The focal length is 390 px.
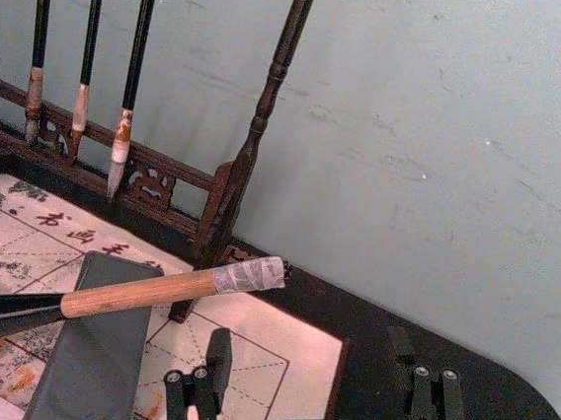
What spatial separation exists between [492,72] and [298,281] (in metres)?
0.273

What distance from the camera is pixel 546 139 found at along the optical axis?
13.35 inches

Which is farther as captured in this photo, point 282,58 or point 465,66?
point 465,66

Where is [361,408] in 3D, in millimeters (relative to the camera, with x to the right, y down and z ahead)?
(64, 158, 301)

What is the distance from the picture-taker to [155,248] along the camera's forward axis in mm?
385

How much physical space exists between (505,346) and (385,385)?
0.580 feet

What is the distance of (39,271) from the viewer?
0.311 meters

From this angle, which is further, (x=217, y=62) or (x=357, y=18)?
(x=217, y=62)

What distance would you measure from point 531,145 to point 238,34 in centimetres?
29.5

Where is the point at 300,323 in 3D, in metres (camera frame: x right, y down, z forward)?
(0.019, 0.107, 0.361)

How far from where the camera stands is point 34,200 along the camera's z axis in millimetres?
385

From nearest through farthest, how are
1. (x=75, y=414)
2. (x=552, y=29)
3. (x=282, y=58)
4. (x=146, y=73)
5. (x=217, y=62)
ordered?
(x=75, y=414), (x=282, y=58), (x=552, y=29), (x=217, y=62), (x=146, y=73)

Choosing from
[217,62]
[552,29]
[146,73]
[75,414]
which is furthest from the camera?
[146,73]

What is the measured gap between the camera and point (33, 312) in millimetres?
196

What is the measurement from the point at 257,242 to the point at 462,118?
25.3cm

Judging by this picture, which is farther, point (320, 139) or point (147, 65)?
point (147, 65)

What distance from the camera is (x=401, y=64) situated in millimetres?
353

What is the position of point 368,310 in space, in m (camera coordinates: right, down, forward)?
(0.097, 0.110, 0.420)

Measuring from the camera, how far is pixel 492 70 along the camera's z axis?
33.3 centimetres

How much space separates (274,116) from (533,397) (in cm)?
39.0

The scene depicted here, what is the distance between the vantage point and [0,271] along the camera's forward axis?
0.298 metres

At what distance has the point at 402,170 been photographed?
0.383 m

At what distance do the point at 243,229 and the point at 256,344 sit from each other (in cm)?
16.6
